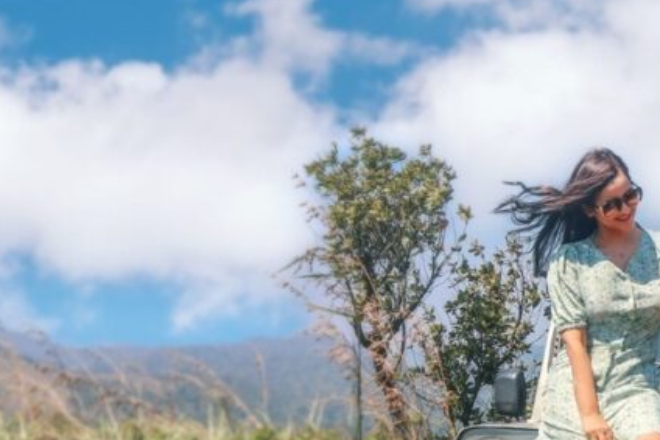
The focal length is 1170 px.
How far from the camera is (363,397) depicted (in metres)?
5.55

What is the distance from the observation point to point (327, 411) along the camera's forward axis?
7.49 meters

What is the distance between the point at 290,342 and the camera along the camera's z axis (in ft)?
20.0

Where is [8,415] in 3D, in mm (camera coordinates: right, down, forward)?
(-2133, 1300, 7597)

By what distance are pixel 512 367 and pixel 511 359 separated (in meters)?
0.21

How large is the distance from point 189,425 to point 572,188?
13.4 feet

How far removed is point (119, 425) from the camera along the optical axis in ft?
24.4

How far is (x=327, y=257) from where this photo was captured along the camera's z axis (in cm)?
553

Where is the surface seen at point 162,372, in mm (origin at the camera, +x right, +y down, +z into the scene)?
(-1096, 999, 7578)

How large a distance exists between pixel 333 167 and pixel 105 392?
2.52 metres

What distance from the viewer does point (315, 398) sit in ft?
23.4

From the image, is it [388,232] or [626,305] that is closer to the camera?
[626,305]

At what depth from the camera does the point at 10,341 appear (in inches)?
303

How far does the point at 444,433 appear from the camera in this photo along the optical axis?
5.72 metres

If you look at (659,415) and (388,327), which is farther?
(388,327)

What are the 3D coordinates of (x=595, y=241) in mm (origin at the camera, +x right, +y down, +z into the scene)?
(942, 83, 4255)

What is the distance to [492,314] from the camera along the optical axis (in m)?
5.55

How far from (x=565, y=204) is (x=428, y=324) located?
4.42 feet

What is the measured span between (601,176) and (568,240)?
307 millimetres

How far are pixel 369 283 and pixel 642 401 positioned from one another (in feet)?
5.62

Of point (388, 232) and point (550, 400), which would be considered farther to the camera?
point (388, 232)
